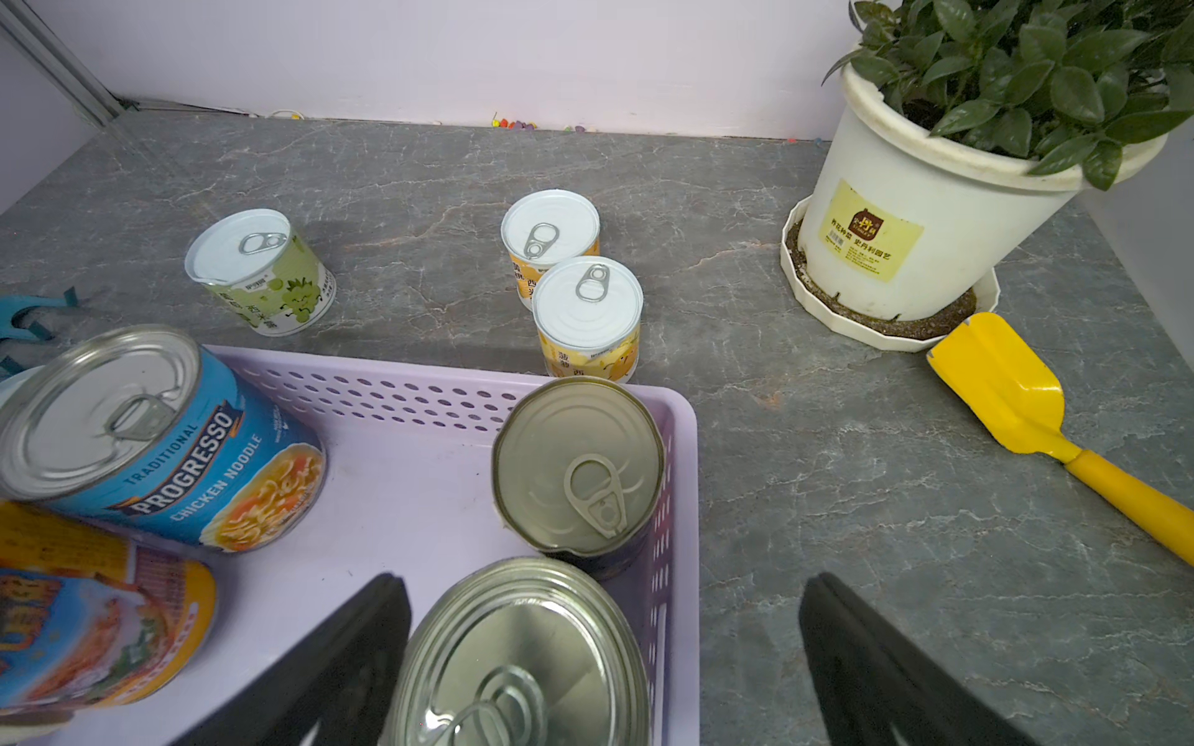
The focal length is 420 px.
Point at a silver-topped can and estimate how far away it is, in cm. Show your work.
Location: (578, 449)
Edges: (500, 432), (658, 504)
Apparent span = sqrt((658 - 500)^2 + (504 - 432)^2) = 174 px
Physical span: about 7.4 cm
Depth = focal length * physical span / apparent span = 420 * 7.4 / 174 = 17.9 cm
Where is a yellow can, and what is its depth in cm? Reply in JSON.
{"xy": [553, 221], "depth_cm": 32.2}
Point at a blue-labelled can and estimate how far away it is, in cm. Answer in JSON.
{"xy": [143, 441], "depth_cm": 18.4}
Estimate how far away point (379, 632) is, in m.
0.087
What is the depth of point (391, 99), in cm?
49.6
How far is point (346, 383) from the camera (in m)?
0.259
